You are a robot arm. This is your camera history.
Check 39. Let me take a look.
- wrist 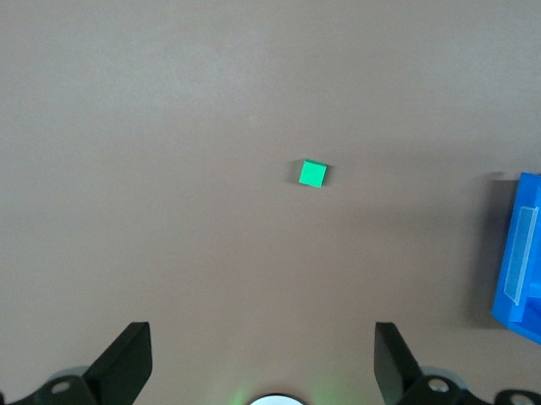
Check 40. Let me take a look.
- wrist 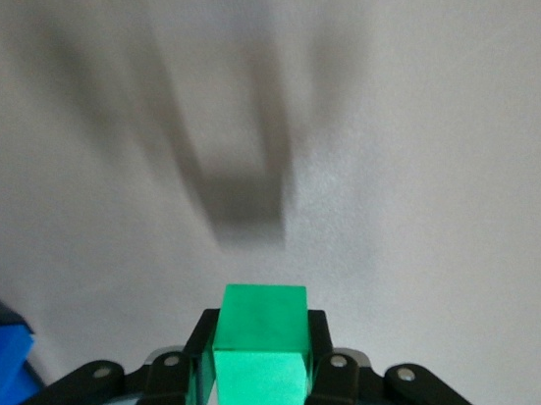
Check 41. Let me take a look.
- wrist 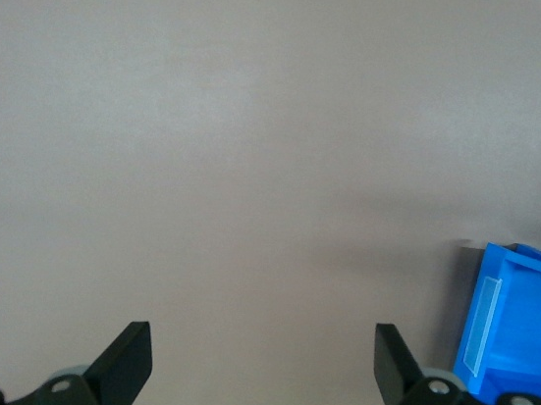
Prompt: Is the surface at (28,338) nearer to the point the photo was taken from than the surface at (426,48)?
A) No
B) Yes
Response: A

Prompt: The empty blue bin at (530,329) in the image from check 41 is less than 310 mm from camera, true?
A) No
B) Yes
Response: A

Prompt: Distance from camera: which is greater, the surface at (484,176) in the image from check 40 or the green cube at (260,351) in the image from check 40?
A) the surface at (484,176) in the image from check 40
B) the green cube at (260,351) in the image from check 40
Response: A

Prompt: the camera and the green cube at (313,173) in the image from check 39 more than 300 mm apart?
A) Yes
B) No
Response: A

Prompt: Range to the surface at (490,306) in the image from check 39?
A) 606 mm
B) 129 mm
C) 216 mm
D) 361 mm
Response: A

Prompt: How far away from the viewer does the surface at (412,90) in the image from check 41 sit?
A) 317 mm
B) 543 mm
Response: B

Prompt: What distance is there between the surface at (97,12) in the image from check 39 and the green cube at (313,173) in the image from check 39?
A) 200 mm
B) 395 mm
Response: B

